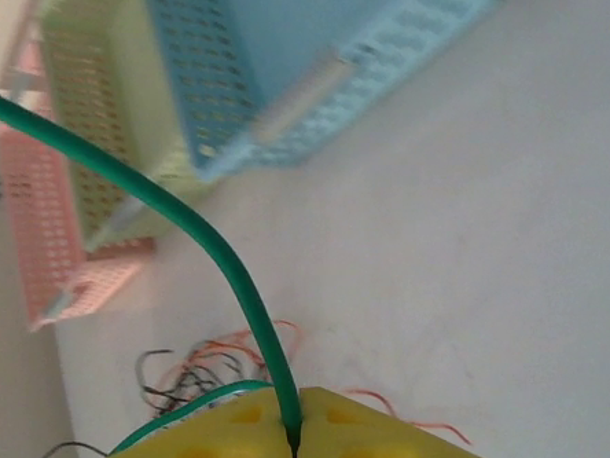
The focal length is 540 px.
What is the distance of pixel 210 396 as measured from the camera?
1.613 ft

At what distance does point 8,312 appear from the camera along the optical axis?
88.4 centimetres

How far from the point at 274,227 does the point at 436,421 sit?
0.187 meters

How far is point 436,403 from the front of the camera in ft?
1.082

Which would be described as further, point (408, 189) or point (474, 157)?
point (408, 189)

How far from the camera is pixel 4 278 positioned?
0.902 meters

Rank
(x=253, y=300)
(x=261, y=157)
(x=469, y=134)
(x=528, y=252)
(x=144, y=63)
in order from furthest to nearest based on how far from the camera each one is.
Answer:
(x=144, y=63), (x=261, y=157), (x=469, y=134), (x=528, y=252), (x=253, y=300)

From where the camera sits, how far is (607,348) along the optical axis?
259mm

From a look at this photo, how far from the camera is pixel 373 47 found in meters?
0.271

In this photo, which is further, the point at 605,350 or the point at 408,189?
the point at 408,189

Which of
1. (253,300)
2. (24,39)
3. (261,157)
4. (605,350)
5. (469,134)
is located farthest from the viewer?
(24,39)

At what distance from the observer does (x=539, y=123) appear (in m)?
0.276

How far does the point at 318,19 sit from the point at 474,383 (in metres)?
0.262

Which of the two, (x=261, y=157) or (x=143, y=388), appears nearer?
(x=261, y=157)

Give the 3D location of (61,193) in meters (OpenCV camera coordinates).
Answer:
(-0.340, -0.050, 0.742)

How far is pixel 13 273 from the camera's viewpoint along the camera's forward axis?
0.915 m

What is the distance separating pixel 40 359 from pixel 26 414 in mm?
89

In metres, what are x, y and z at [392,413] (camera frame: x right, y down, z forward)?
(0.057, 0.120, 0.355)

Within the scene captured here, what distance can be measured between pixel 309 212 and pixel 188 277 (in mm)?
184

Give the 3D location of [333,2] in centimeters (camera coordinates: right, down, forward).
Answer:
(1.9, -15.7, 37.0)

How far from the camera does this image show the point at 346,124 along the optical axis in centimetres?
37.0

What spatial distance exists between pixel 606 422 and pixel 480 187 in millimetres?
131

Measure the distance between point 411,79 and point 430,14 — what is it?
63 millimetres
